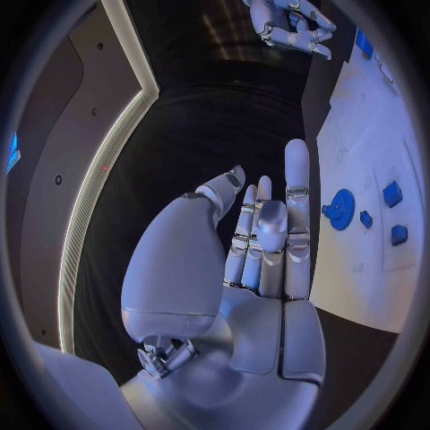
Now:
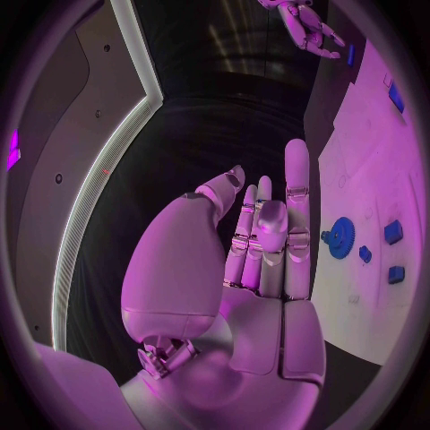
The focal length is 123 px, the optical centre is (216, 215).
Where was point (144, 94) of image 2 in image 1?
[140, 88]
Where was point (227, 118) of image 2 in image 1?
[224, 106]
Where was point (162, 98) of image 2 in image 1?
[158, 90]
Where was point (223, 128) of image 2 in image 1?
[221, 115]
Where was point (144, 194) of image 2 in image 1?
[145, 186]
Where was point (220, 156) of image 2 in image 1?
[220, 142]
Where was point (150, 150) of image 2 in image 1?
[148, 143]
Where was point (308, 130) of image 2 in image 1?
[306, 113]
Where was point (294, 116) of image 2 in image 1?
[291, 101]
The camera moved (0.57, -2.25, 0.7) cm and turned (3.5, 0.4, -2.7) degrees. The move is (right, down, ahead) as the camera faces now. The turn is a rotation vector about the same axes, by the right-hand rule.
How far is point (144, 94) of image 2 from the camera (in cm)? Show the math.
Match in image 1: (140, 88)
Lens distortion: too large to triangulate
Estimated depth ≈ 99.1 cm
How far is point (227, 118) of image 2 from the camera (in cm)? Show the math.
Match in image 1: (224, 106)
Lens distortion: too large to triangulate
Estimated depth ≈ 83.6 cm
